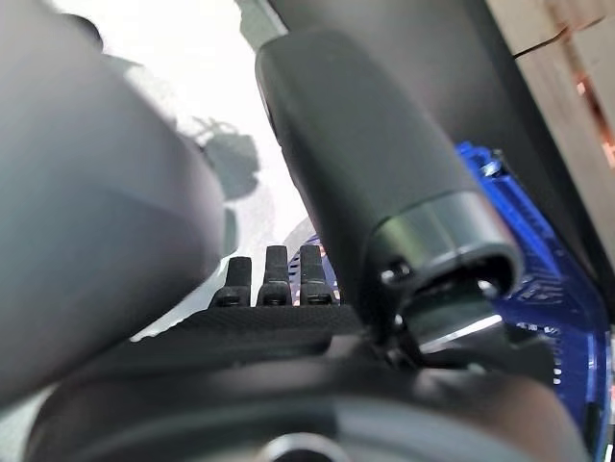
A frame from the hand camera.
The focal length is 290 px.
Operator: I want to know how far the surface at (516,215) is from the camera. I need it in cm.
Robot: approximately 36.4 cm
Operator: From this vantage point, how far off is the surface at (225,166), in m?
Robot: approximately 0.504 m
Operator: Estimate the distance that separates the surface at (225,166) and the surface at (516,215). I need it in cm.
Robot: approximately 43.1 cm
